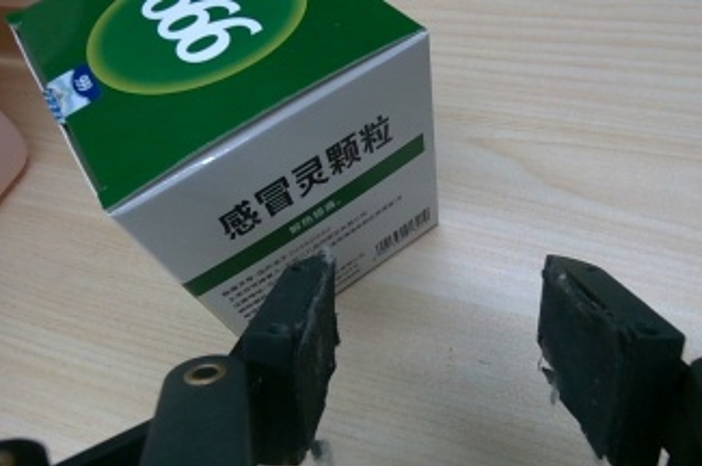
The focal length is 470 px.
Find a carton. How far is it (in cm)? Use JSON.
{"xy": [253, 141], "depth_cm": 9.3}
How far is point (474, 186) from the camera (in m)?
0.175
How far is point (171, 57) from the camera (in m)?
0.105
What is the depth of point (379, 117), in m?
0.111
